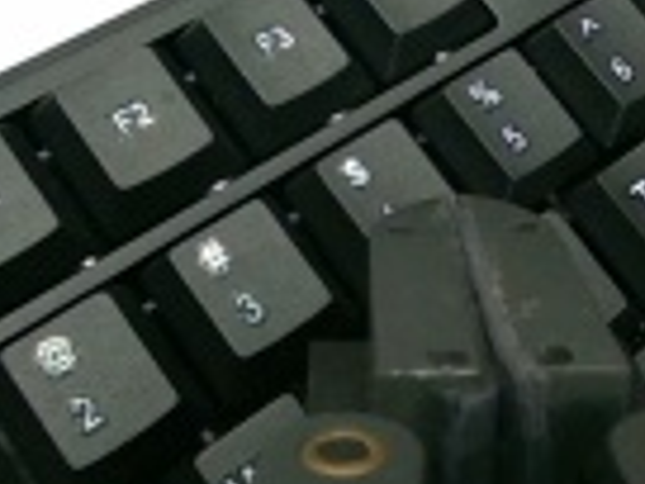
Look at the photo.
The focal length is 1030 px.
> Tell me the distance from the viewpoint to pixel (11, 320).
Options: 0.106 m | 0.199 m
0.106 m
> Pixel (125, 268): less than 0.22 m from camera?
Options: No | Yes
Yes
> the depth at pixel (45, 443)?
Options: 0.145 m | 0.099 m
0.099 m
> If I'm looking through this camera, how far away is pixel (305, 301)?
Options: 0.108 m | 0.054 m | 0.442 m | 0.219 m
0.108 m
